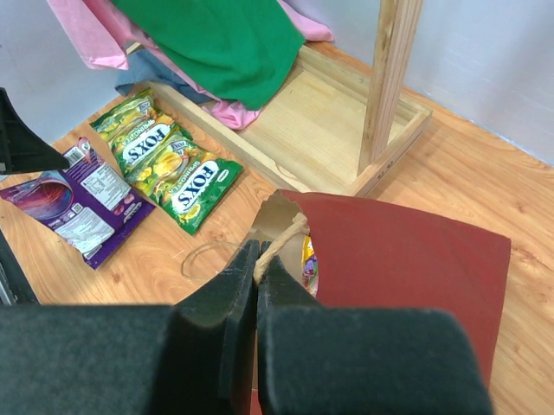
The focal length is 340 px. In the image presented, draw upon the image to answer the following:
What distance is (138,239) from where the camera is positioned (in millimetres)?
550

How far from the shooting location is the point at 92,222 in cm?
50.2

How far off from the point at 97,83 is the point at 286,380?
0.822 meters

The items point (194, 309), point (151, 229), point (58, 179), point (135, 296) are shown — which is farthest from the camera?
point (151, 229)

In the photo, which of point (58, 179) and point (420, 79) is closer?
point (58, 179)

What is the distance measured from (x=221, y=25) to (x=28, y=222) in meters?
0.487

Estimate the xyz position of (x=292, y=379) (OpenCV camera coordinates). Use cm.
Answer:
(0.2, 1.5, 2.9)

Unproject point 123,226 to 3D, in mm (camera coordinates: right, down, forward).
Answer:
(-245, 35, 544)

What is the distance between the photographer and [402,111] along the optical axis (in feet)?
1.777

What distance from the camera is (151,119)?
624 millimetres

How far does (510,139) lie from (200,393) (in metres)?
0.625

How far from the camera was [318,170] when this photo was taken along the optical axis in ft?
1.810

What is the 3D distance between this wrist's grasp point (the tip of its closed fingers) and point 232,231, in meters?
0.388

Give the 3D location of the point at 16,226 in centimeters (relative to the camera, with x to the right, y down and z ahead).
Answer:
(-46.4, 3.9, 59.8)

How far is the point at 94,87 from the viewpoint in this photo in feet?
2.330

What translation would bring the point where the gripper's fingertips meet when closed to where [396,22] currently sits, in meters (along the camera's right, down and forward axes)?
(0.110, -0.176, 0.136)

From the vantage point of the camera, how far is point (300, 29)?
0.654 meters

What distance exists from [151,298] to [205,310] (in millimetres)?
475

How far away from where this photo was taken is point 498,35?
0.432 meters

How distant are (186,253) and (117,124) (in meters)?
0.305

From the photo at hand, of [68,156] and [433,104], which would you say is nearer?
[68,156]

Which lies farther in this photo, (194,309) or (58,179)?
(58,179)

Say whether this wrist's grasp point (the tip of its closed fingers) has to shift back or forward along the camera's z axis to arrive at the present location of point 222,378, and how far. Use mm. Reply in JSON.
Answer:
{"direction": "back", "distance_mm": 91}

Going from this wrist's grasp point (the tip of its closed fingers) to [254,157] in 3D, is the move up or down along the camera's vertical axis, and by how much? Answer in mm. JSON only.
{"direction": "up", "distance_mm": 94}

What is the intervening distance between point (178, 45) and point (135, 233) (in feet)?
1.023

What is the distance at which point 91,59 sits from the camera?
1.660 ft

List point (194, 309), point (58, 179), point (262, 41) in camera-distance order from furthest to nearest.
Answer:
point (262, 41) → point (58, 179) → point (194, 309)
